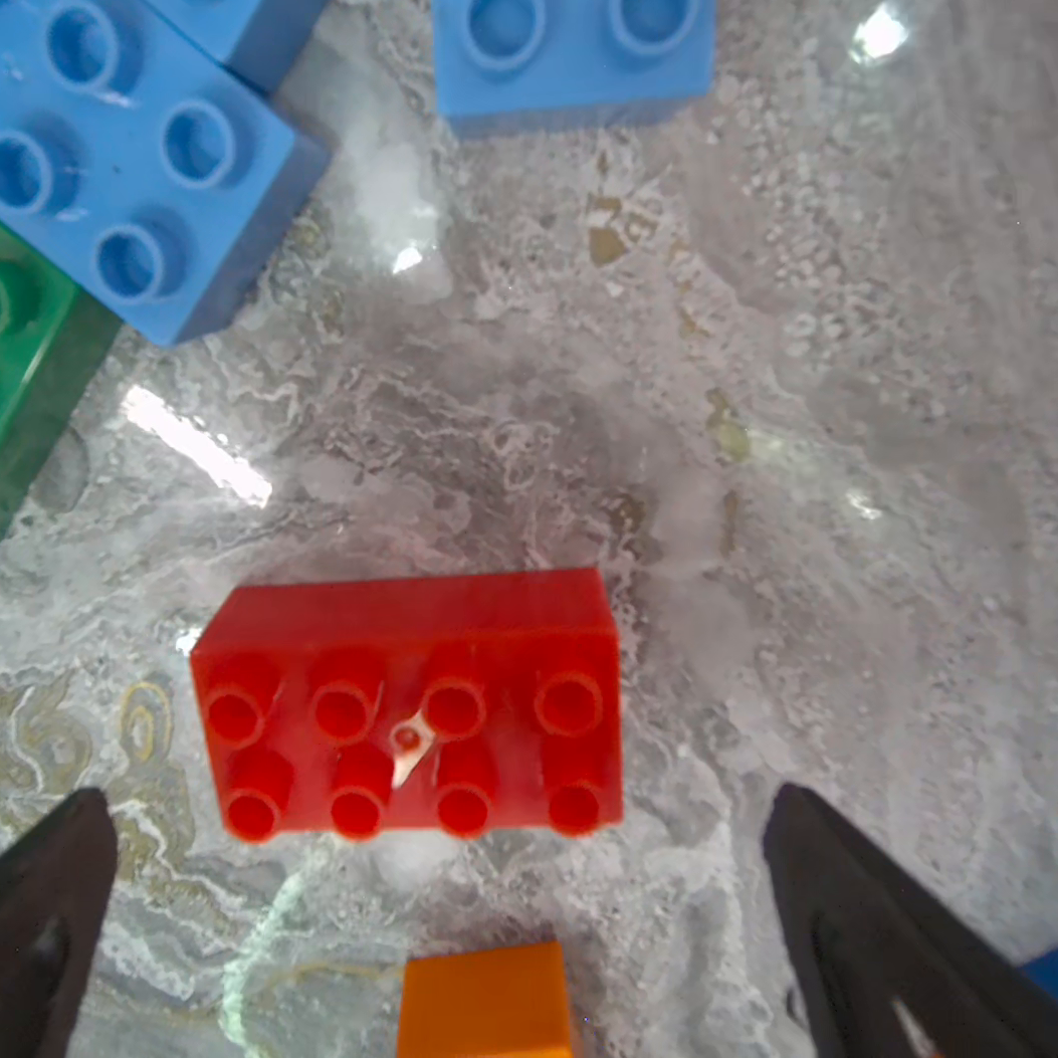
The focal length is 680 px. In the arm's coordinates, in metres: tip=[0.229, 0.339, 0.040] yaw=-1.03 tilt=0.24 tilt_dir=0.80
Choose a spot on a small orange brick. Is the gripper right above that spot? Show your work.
Small orange brick: pixel (482, 1005)
Spot straight below the gripper: (440, 800)
Offset right in the picture: about 0.008 m
Offset up in the picture: about -0.054 m
Picture right, in the arm's axes = (cos(yaw), sin(yaw)) = (cos(-1.03), sin(-1.03)) = (0.515, -0.857)
Picture up, in the arm's axes = (-sin(yaw), cos(yaw)) = (0.857, 0.515)
Move = offset right * picture right + offset up * picture up = 0.008 * (0.515, -0.857) + (-0.054) * (0.857, 0.515) = (-0.042, -0.035) m
Target = tip + move = (0.229, 0.339) + (-0.042, -0.035) = (0.187, 0.304) m
Distance to move = sqrt((-0.042)^2 + (-0.035)^2) = 0.055 m
Lined up (within 0.02 m)? 0.055 >= 0.02, so no
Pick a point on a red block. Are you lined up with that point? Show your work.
Red block: pixel (443, 687)
Spot straight below the gripper: (440, 800)
Offset right in the picture: about 0.000 m
Offset up in the picture: about 0.017 m
Picture right, in the arm's axes = (cos(yaw), sin(yaw)) = (cos(-1.03), sin(-1.03)) = (0.515, -0.857)
Picture up, in the arm's axes = (-sin(yaw), cos(yaw)) = (0.857, 0.515)
Move = offset right * picture right + offset up * picture up = 0.000 * (0.515, -0.857) + 0.017 * (0.857, 0.515) = (0.015, 0.009) m
Target = tip + move = (0.229, 0.339) + (0.015, 0.009) = (0.244, 0.348) m
Distance to move = sqrt(0.015^2 + 0.009^2) = 0.017 m
Lined up (within 0.02 m)? 0.017 < 0.02, so yes
